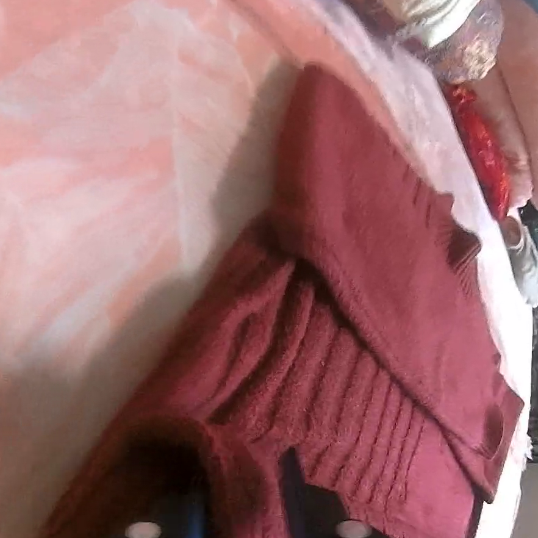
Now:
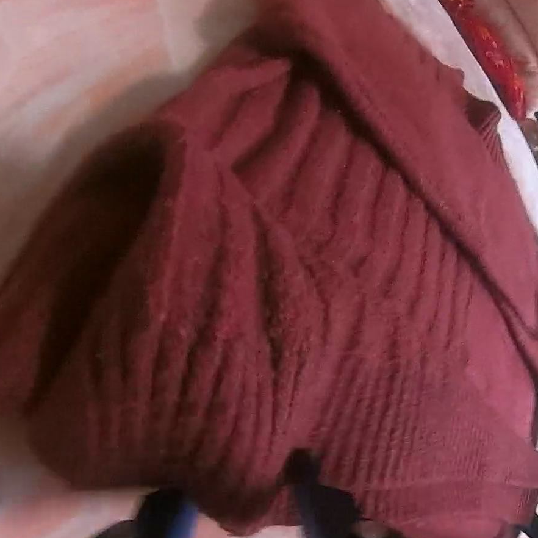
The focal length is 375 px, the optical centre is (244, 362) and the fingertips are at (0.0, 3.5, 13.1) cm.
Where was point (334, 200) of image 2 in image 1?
[310, 403]
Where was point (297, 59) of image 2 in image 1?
[300, 263]
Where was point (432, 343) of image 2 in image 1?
[376, 495]
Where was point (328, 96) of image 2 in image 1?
[321, 294]
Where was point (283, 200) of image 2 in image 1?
[269, 418]
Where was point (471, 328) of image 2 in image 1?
[416, 468]
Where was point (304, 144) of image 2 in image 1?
[292, 359]
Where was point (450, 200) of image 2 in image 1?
[413, 368]
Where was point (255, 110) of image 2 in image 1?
[256, 339]
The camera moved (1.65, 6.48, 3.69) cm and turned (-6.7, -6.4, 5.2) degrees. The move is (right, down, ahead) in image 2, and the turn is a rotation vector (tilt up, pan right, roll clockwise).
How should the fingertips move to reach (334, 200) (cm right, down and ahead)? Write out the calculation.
Match in image 1: (310, 403)
Lens distortion: too large to triangulate
Estimated depth ≈ 14.2 cm
Right of the camera ≈ 3.7 cm
Down from the camera ≈ -6.7 cm
Offset = (right, down, depth) - fingertips = (3.7, -6.7, 14.2) - (0.0, 3.5, 13.1) = (3.7, -10.2, 1.1) cm
Would the fingertips close on that exact spot? no
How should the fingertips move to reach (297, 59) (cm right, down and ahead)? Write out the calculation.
Match in image 1: (300, 263)
Lens distortion: too large to triangulate
Estimated depth ≈ 12.4 cm
Right of the camera ≈ 2.4 cm
Down from the camera ≈ -13.4 cm
Offset = (right, down, depth) - fingertips = (2.4, -13.4, 12.4) - (0.0, 3.5, 13.1) = (2.4, -16.9, -0.7) cm
Would the fingertips close on that exact spot? no
